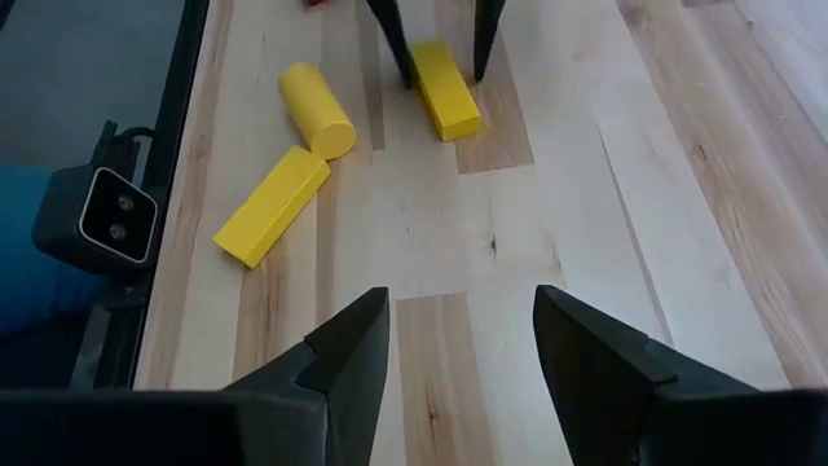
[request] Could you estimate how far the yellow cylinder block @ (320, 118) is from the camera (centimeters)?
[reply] 24.7 cm.
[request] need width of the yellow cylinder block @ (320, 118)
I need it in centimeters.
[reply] 2.8 cm.
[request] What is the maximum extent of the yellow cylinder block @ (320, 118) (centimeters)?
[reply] 6.6 cm.
